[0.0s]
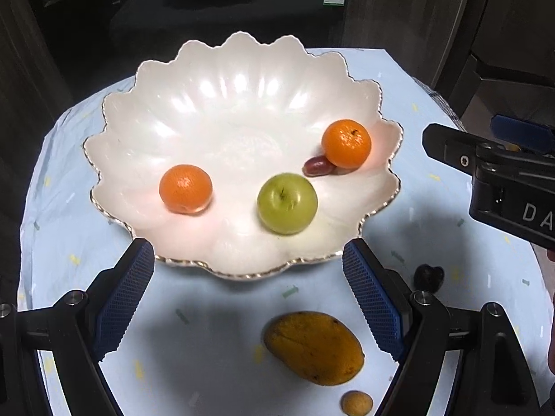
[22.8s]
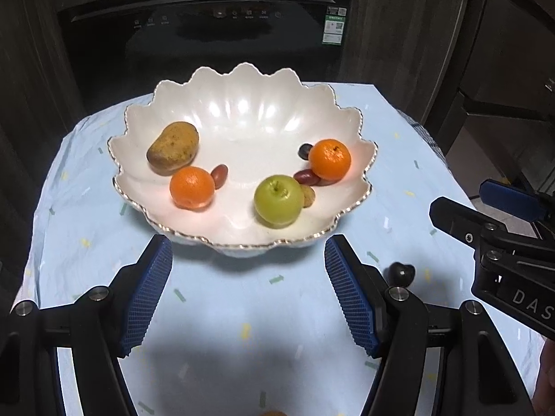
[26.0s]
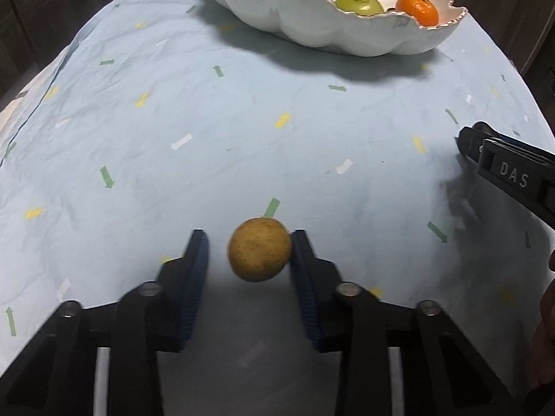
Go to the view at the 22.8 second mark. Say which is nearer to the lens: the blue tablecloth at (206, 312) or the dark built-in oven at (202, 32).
The blue tablecloth.

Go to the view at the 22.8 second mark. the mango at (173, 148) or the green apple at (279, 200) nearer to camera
The green apple.

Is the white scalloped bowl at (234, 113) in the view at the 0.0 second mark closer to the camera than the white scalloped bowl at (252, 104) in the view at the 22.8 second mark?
Yes.

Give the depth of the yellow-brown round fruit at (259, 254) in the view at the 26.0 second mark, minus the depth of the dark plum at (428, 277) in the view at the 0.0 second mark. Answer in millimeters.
-76 millimeters.

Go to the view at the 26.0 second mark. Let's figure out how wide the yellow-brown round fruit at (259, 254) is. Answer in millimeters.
27 millimeters.

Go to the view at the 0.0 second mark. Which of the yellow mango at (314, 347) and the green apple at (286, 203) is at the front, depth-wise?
The yellow mango.

